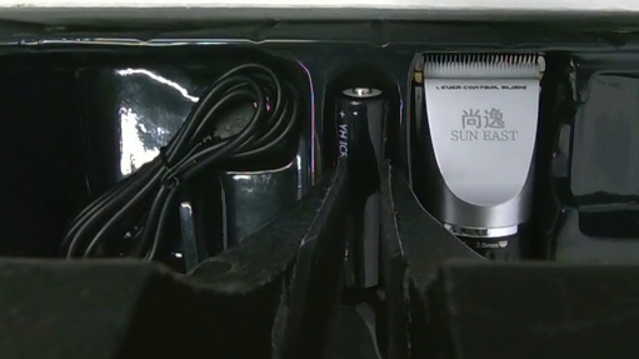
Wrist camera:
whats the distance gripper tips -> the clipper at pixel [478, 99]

~4.6 centimetres.

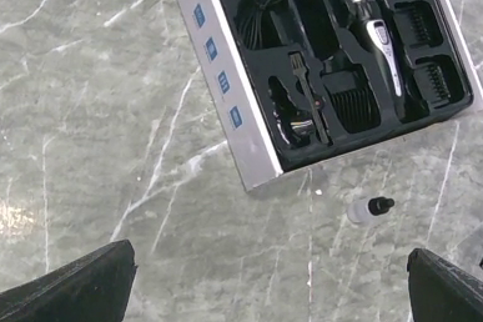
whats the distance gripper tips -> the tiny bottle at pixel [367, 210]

~32.5 centimetres.

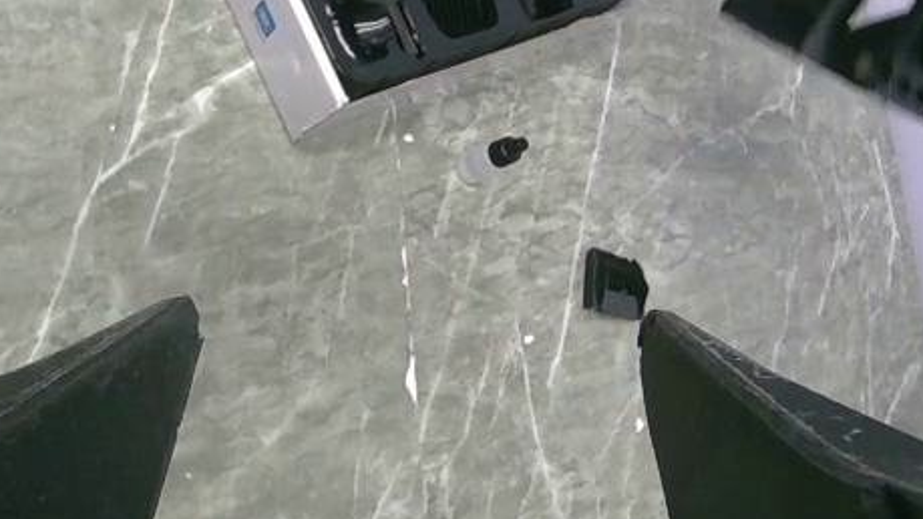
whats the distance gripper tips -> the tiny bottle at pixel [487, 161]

~35.1 centimetres.

